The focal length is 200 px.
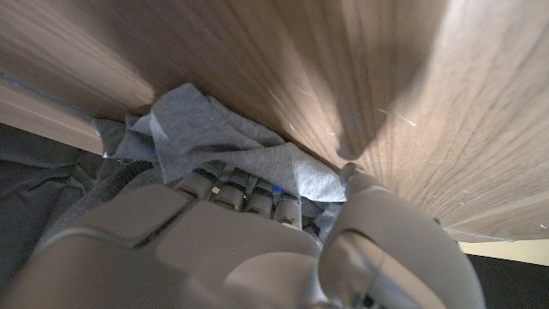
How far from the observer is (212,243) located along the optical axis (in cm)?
6.1

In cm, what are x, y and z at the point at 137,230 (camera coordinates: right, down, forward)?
(-4.0, 2.1, 5.9)

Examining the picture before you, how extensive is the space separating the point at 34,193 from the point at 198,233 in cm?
55.1

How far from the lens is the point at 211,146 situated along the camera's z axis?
0.113 m

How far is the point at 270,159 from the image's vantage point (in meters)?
0.116

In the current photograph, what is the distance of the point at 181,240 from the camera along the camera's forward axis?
0.059 meters

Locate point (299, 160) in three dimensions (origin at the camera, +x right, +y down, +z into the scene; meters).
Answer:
(0.015, 0.003, 0.124)

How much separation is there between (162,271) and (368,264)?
5.3cm

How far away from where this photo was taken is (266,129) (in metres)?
0.116

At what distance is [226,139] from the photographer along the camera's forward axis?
11.2 centimetres

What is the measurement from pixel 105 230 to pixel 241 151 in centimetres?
6.6

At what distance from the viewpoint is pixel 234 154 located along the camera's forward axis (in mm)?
111

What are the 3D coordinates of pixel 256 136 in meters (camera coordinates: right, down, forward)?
(-0.010, -0.010, 0.116)

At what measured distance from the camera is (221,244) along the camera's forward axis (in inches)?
2.42

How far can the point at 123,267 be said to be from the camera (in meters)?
0.051
